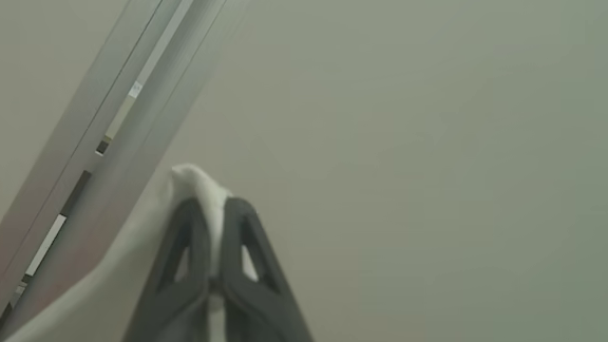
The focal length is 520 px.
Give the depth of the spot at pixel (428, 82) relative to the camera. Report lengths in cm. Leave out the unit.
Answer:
47.3
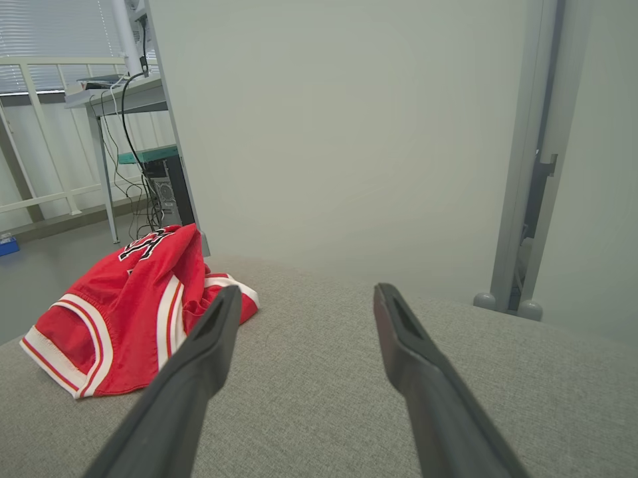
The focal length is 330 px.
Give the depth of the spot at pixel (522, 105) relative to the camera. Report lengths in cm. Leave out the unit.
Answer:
51.5
